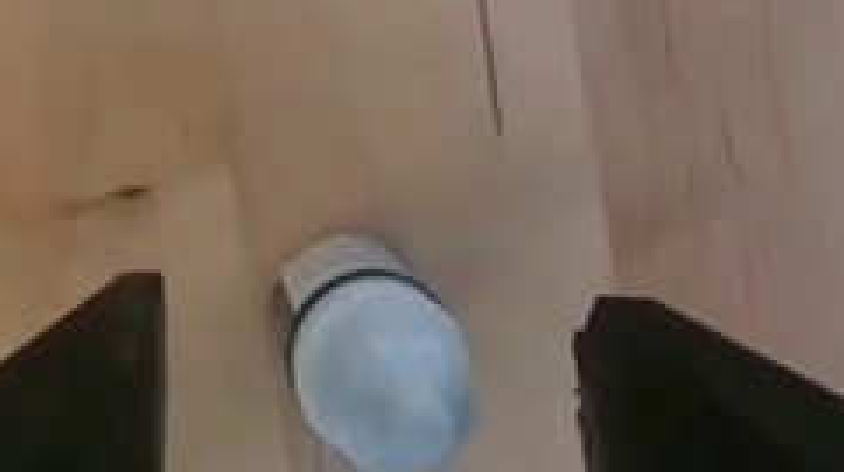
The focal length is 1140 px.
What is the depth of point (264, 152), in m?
0.14
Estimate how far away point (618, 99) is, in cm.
14.7
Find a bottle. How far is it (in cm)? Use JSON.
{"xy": [379, 347], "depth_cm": 11.1}
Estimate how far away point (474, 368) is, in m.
0.15
